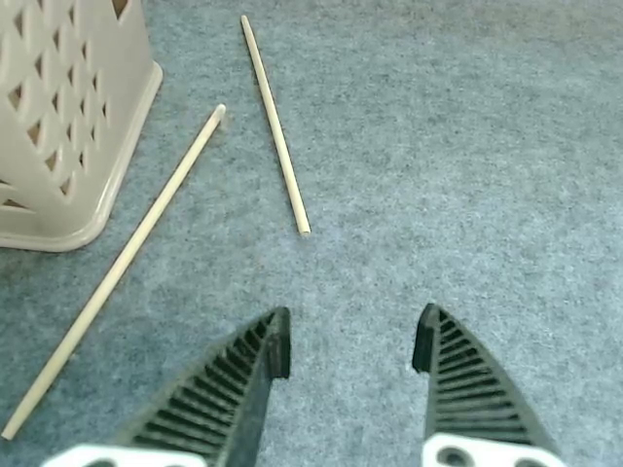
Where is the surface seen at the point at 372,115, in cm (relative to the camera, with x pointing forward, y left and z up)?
(27.7, -3.2, 7.5)

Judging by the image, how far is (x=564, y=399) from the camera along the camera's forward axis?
18.9cm

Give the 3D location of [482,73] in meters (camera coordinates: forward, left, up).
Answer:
(0.313, -0.114, 0.114)

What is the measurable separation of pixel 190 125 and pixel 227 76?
5.0cm

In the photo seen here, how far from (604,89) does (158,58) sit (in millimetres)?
312

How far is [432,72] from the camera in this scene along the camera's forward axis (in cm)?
30.8

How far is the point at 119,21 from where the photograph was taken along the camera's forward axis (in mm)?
214

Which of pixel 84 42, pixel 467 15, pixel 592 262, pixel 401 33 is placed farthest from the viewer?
pixel 467 15

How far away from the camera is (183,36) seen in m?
0.30

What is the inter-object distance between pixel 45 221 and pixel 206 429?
150 millimetres

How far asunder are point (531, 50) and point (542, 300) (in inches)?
8.54

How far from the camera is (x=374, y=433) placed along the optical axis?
17.5 cm

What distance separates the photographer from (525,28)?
0.35 metres

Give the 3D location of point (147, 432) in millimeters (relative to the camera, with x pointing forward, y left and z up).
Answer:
(79, 31, -35)

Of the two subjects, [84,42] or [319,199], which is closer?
[84,42]

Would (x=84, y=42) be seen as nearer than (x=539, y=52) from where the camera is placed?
Yes

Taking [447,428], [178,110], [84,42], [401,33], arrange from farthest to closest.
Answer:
1. [401,33]
2. [178,110]
3. [84,42]
4. [447,428]

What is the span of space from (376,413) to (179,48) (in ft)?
0.85

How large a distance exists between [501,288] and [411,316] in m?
0.05

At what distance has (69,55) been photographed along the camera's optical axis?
17.1 centimetres

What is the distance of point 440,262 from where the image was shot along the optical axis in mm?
221

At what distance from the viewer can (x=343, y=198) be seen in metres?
0.24

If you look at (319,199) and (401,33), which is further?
(401,33)
